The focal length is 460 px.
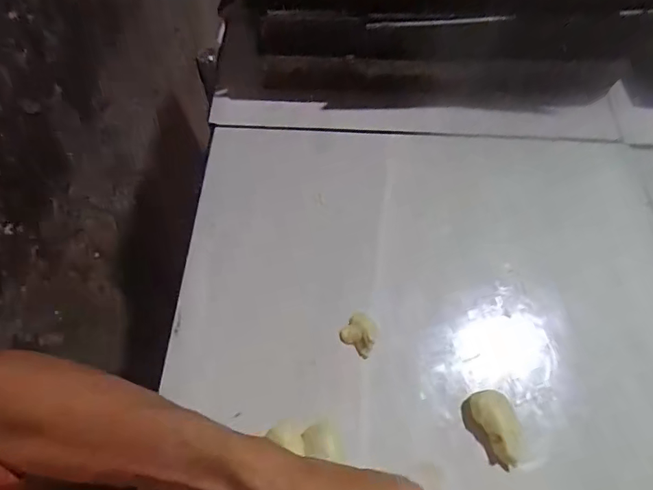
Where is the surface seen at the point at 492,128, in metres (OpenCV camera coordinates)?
(0.211, -0.148, 0.580)

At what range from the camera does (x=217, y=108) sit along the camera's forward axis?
0.555 m

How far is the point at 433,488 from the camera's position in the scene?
378 millimetres

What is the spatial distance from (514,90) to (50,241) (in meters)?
0.550

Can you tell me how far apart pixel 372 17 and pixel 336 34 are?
4.4cm

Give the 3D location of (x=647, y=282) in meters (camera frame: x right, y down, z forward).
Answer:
(0.316, 0.037, 0.449)

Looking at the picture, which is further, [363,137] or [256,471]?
[363,137]

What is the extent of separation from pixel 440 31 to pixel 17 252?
0.488 metres

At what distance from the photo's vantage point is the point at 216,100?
55.6cm

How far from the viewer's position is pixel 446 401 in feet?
1.354

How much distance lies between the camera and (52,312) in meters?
0.477

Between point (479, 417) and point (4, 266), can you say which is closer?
point (479, 417)

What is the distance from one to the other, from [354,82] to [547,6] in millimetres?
213

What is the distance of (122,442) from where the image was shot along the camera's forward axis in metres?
0.285

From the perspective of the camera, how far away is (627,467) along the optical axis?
16.04 inches

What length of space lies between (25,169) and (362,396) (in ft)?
1.187

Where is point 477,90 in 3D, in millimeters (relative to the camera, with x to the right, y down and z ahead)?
(185, -188, 557)

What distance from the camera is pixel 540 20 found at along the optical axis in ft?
1.565

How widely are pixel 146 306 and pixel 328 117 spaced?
0.308 m

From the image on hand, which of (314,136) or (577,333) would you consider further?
(314,136)

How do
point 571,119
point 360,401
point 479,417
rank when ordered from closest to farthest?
1. point 479,417
2. point 360,401
3. point 571,119

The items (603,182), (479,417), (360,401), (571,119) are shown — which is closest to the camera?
(479,417)

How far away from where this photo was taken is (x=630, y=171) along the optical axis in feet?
1.678
